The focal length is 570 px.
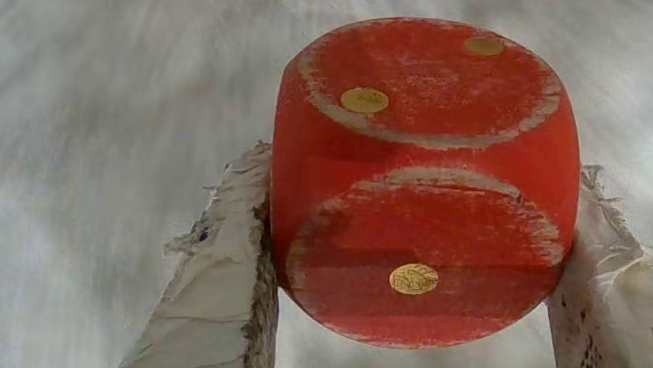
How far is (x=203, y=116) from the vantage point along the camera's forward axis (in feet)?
0.755

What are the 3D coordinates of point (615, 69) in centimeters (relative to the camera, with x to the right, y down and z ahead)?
(11.0, -4.4, 20.8)

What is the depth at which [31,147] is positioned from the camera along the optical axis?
24.4 centimetres

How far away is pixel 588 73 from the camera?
0.687 feet

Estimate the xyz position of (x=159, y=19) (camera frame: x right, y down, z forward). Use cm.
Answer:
(-5.9, -5.8, 20.5)

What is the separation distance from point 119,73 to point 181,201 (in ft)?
0.215

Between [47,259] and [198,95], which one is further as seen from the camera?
[47,259]

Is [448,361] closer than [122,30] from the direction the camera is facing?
No

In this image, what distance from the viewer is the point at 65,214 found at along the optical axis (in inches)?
10.53

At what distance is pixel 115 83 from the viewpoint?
0.223 metres

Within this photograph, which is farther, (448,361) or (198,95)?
(448,361)

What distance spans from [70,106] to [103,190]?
0.044 metres

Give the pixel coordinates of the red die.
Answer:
[424,180]

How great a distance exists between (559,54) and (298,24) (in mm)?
97

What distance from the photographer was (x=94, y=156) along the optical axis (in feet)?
0.806

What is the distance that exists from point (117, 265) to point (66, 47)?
0.120 m

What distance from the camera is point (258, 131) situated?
23.4 centimetres

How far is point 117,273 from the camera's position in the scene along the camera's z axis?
0.964ft
